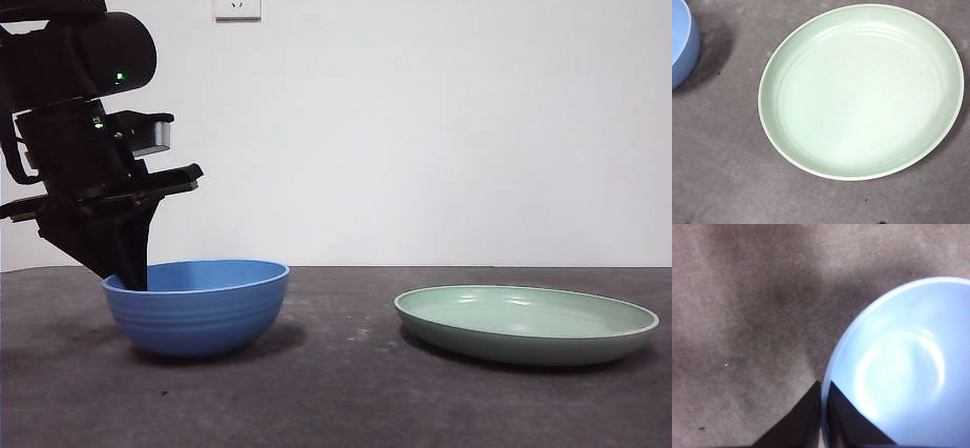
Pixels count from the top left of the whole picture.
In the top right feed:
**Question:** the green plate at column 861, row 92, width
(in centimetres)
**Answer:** 20.1 cm

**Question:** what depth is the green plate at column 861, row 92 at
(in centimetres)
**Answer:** 35.0 cm

